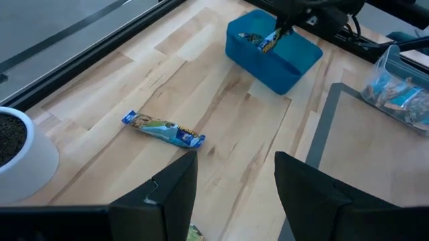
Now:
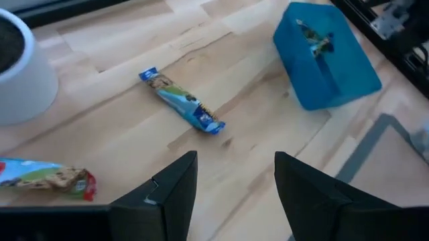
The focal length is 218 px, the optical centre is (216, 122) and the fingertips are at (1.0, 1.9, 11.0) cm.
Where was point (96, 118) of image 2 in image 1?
[97, 167]
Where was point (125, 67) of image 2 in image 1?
[108, 118]
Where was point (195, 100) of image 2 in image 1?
[174, 125]
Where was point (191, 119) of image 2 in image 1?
[176, 142]
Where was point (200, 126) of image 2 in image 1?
[185, 144]
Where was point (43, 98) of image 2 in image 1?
[49, 166]
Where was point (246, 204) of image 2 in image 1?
[243, 195]
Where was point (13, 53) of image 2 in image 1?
[18, 137]
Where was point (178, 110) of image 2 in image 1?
[163, 138]
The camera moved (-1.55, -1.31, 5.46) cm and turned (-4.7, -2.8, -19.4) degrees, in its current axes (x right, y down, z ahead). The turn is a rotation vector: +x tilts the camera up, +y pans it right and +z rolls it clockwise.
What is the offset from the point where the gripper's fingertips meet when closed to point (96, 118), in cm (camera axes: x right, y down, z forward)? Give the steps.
Match in image 1: (97, 167)
Lens distortion: small, but the point shifts too little to triangulate reliably
Depth by eye ≈ 26.4 cm
Right of the camera = (x − centre x) × depth / focal length = (96 − 216) × 26.4 / 218 = -14.5 cm
Down from the camera = (y − centre y) × depth / focal length = (118 − 122) × 26.4 / 218 = -0.5 cm
Offset = (right, down, depth) − fingertips = (-14.5, -0.5, 26.4) − (1.0, 1.9, 11.0) = (-15.5, -2.4, 15.4) cm
Between the fingers? no
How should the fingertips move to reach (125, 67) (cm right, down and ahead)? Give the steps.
Match in image 1: (108, 118)
Lens distortion: small
Without the rotation = (108, 118) rotated by (4.7, 2.8, 19.4) degrees = (130, 67)
Shift in x = 130 − 125 = 5 px, too small to triangulate
Depth by eye ≈ 30.1 cm
Right of the camera = (x − centre x) × depth / focal length = (125 − 216) × 30.1 / 218 = -12.6 cm
Down from the camera = (y − centre y) × depth / focal length = (67 − 122) × 30.1 / 218 = -7.6 cm
Offset = (right, down, depth) − fingertips = (-12.6, -7.6, 30.1) − (1.0, 1.9, 11.0) = (-13.6, -9.5, 19.1) cm
Between the fingers? no
